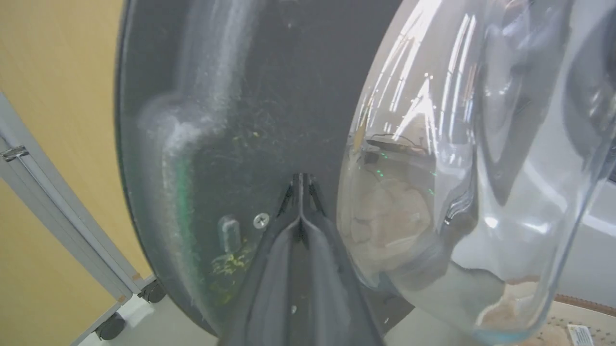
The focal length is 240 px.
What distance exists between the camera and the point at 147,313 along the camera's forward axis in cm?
67.2

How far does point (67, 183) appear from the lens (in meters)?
0.504

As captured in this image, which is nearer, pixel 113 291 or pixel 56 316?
pixel 56 316

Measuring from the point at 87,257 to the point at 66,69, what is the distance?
44.1 cm

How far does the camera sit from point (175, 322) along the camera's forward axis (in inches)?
24.80

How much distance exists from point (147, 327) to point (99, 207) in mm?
365

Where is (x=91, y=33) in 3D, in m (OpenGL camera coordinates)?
(-0.469, 0.296, -0.487)

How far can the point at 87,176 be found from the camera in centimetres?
53.1

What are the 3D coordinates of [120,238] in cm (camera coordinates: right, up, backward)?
(-49.3, -18.9, -61.0)

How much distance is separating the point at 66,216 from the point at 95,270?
16.4 cm

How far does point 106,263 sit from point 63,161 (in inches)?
11.18

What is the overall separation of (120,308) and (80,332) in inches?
4.38

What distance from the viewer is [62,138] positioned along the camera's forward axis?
484 millimetres

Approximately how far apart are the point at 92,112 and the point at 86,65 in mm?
104

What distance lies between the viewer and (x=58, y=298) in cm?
51.8

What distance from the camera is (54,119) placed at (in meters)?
0.467

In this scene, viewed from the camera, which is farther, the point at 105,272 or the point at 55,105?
the point at 105,272

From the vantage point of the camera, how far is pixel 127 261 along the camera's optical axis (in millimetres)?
634

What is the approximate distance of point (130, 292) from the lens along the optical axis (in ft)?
2.146

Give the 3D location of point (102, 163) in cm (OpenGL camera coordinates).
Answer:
(-49.0, 1.0, -55.1)
